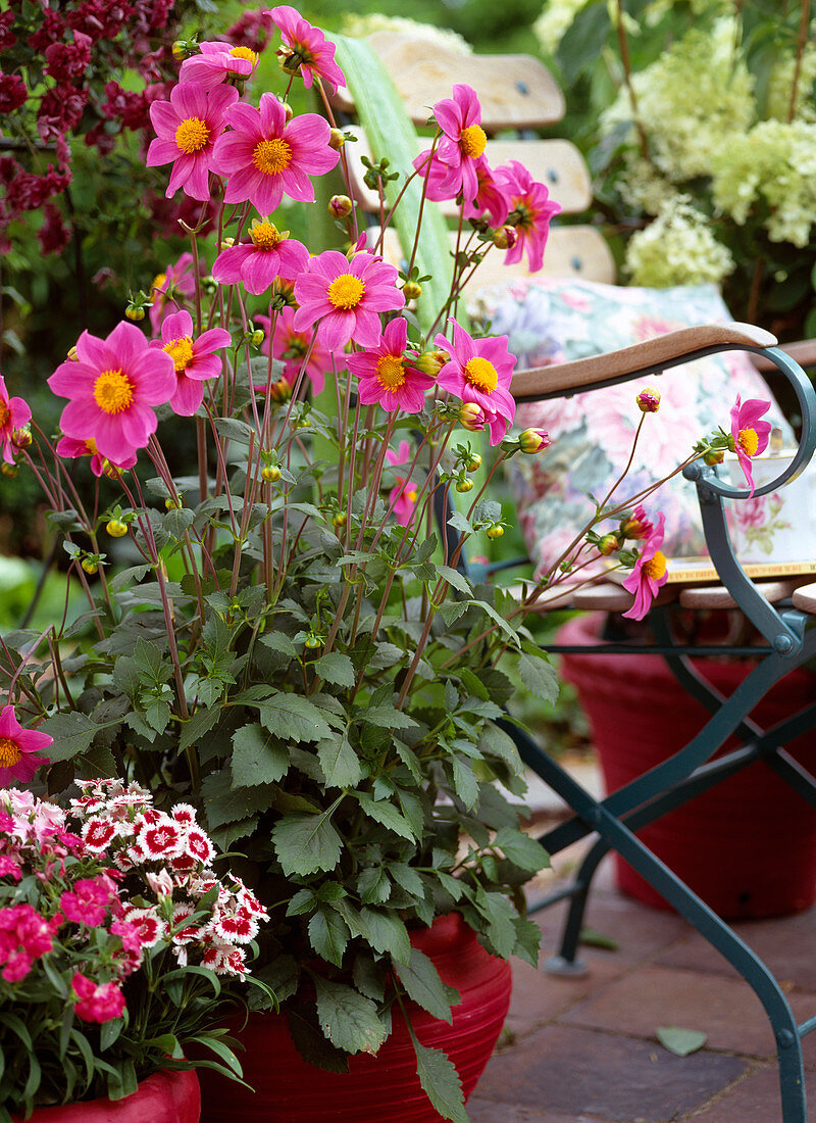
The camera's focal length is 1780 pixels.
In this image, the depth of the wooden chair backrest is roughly 2.9 m.
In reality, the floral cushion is 0.4 m wide.
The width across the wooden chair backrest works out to 0.4 m.
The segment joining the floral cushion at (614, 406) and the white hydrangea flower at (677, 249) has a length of 0.5 m.
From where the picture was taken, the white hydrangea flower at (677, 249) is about 2.8 m away.
